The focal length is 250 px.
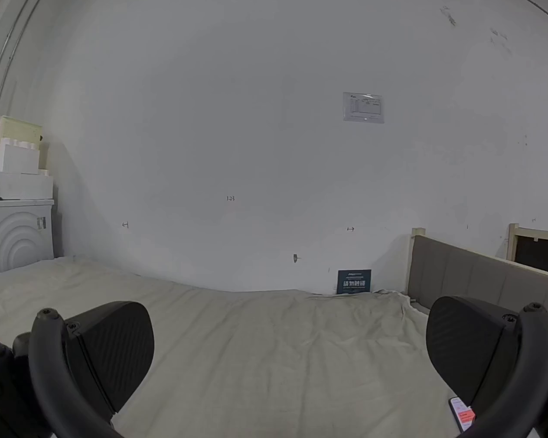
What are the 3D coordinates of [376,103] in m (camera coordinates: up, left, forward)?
(0.597, -0.540, 1.120)

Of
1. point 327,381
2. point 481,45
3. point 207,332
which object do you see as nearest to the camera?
point 327,381

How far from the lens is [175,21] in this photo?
1132 mm

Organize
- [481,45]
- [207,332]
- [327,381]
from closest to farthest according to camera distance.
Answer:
[327,381] < [207,332] < [481,45]

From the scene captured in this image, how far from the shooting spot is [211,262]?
1255 mm

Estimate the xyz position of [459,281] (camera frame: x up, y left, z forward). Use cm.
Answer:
(-24.1, -62.0, 67.2)

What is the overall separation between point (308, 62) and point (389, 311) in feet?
4.197

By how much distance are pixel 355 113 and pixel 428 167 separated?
503 mm

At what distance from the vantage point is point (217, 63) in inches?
45.24

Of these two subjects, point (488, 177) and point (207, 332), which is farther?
point (488, 177)

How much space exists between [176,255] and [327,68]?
129.0cm

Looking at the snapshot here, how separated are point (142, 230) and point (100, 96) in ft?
3.041

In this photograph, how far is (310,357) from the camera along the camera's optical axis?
0.669 metres

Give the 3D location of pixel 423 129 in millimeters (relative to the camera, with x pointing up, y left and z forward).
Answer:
(468, -816, 1114)

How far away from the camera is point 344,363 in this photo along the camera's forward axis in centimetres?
62.6

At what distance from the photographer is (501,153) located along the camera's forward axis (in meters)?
1.077

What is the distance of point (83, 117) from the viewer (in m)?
1.243

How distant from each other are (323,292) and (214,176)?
0.813 meters

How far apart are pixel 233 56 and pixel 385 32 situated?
3.033ft

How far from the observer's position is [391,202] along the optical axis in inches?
45.98

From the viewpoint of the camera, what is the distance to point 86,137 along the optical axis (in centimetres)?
125.3

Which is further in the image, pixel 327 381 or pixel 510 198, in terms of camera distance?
pixel 510 198

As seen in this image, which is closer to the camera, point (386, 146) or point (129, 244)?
point (386, 146)
